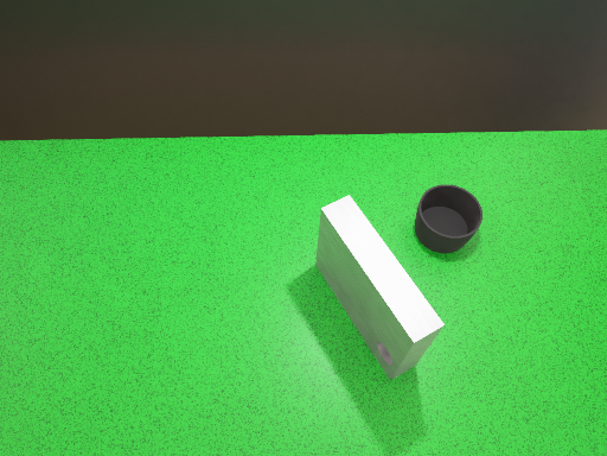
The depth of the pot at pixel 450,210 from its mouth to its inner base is 5.4 centimetres.
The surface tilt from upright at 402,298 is 90 deg.
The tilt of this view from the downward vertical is 31 deg.
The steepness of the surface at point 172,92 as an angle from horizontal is 90 deg.
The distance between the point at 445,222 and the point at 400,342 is 30.6 centimetres.
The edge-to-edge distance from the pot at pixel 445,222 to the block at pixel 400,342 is 12.4 centimetres.
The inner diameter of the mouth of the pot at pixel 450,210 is 9.6 centimetres.
